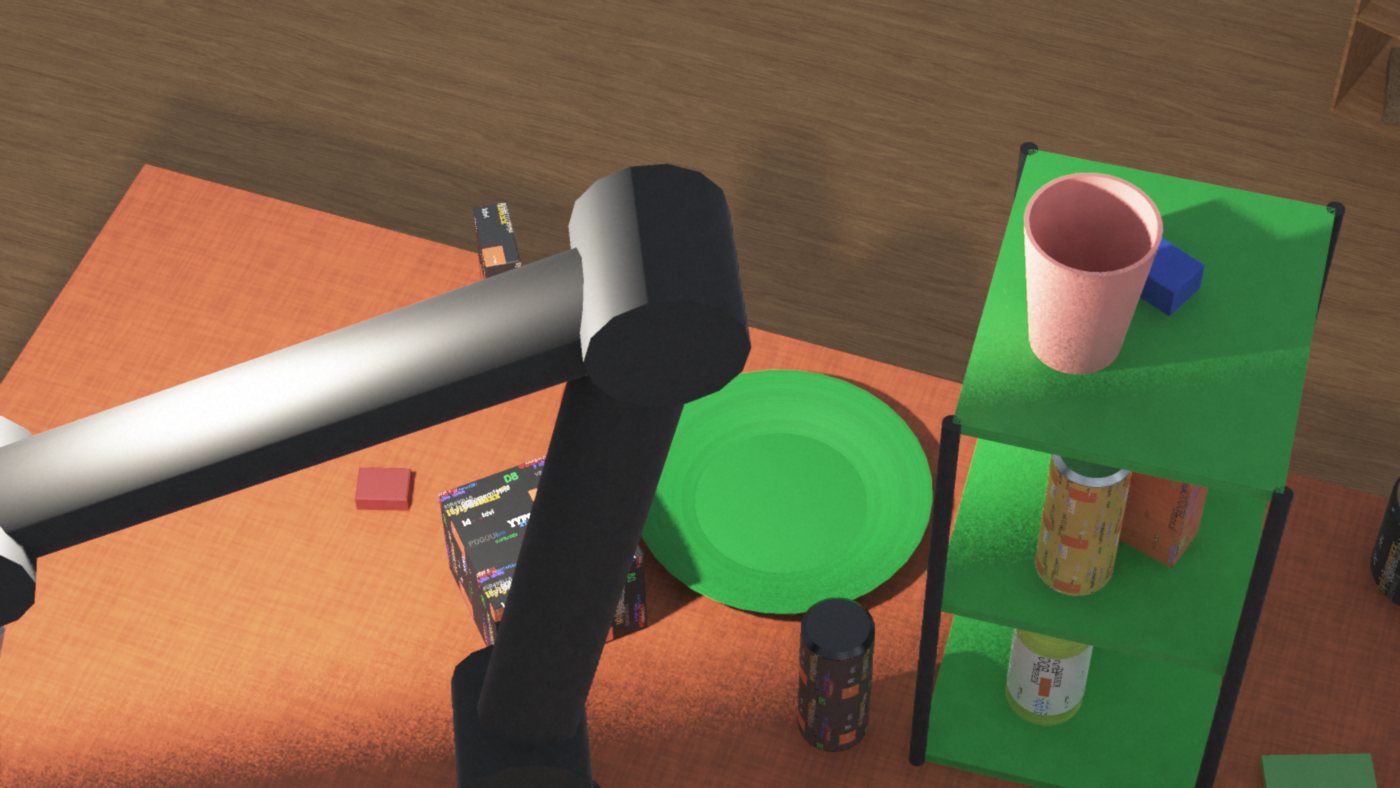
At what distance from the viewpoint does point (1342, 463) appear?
3249 mm

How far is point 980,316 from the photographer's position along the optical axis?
339.6 centimetres

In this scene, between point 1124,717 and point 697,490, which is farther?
point 697,490

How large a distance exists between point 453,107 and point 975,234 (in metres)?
0.723

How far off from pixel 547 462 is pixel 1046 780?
0.570 meters

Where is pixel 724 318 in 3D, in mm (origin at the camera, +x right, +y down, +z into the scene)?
(13, -40, 1429)

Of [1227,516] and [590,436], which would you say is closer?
[590,436]

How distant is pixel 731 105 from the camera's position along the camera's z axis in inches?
142.75

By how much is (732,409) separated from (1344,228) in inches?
60.54

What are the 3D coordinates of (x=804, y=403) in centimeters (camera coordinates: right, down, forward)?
(8.5, 0.8, 219.1)

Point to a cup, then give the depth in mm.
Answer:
(1089, 240), 1694 mm

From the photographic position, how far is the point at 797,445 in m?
2.176

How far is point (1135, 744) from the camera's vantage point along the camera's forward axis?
1.996 m

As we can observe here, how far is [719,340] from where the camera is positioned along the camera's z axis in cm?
144.3

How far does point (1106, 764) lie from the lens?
1.986 metres

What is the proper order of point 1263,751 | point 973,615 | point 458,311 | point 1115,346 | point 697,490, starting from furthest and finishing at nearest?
1. point 697,490
2. point 1263,751
3. point 973,615
4. point 1115,346
5. point 458,311

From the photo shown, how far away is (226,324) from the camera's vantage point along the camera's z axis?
2.265 meters

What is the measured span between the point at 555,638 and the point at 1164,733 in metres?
0.548

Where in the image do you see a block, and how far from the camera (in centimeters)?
(383, 488), 213.9 centimeters
